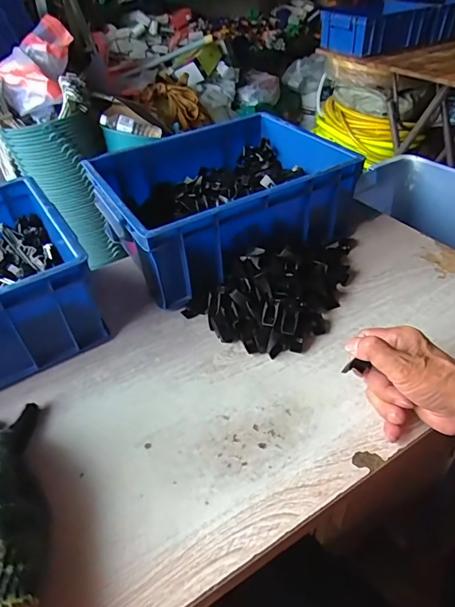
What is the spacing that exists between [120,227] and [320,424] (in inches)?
13.23

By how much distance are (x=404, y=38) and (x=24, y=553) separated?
1844 mm

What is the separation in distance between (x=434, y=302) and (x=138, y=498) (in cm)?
42.4

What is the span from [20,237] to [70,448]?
308 millimetres

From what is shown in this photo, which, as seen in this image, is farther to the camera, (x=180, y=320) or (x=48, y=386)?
(x=180, y=320)

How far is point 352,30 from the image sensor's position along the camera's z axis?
4.698 ft

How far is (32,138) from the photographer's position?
4.436ft

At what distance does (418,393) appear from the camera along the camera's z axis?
35.6 centimetres

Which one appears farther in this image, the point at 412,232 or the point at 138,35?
the point at 138,35

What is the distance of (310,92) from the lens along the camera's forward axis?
2.56 m

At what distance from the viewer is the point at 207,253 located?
0.53 meters

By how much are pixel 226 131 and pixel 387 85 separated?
1454 millimetres

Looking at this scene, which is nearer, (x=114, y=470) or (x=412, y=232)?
(x=114, y=470)

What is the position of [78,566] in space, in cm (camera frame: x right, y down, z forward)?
(-11.8, 20.8, 32.8)

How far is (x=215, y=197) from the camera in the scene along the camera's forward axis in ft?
2.20

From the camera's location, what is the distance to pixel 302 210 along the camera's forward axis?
1.868 ft

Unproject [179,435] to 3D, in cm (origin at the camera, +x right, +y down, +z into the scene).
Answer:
(-4.9, 13.3, 42.0)

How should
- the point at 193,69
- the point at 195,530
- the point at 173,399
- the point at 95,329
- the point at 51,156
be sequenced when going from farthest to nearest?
the point at 193,69 → the point at 51,156 → the point at 95,329 → the point at 173,399 → the point at 195,530

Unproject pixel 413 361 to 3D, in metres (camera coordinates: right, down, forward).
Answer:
(0.162, 0.050, 0.360)

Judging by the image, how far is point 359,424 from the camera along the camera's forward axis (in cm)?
41.5

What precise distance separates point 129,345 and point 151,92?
170.6 centimetres

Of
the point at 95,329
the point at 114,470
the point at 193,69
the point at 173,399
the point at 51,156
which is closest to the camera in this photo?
the point at 114,470

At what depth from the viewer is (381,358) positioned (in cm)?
36.6
